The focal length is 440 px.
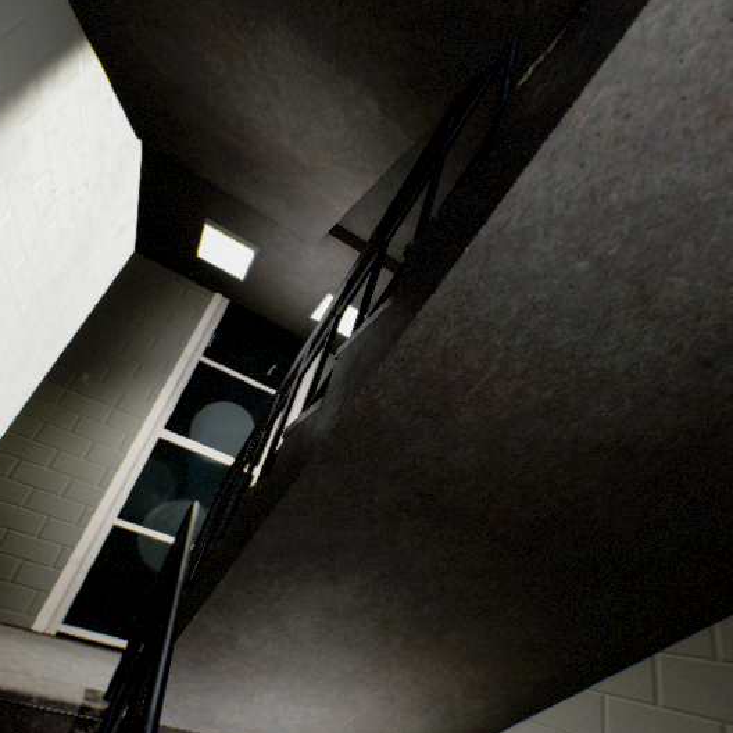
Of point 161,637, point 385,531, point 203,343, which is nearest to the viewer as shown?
point 385,531

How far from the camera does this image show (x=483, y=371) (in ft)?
3.05

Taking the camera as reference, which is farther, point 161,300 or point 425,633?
point 161,300

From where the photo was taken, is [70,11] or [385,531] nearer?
[385,531]

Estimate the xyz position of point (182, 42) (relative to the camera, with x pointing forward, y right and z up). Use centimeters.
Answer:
(188, -75, 131)

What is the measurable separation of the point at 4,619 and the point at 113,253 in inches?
119

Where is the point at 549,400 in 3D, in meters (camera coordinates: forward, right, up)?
(0.97, 0.40, -0.08)

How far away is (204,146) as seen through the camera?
2859mm

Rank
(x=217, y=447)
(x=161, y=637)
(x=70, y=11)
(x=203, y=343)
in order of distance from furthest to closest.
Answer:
(x=203, y=343)
(x=217, y=447)
(x=70, y=11)
(x=161, y=637)

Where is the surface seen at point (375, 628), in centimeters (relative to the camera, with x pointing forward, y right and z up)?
(144, 3, -88)

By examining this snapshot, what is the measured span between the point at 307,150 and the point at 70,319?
2.76m

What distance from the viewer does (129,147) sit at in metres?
3.33

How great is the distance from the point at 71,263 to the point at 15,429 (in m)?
1.47

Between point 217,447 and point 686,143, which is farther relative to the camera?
point 217,447

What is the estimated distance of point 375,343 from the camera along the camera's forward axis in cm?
101

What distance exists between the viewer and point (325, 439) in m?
1.01

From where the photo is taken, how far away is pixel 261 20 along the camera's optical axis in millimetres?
1538

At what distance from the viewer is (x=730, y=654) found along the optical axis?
54.4 inches

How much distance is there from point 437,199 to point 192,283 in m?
2.72

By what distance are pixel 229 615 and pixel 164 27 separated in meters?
2.23

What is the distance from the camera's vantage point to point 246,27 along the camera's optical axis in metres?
1.61

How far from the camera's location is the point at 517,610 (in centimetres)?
140

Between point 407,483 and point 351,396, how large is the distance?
0.28 meters
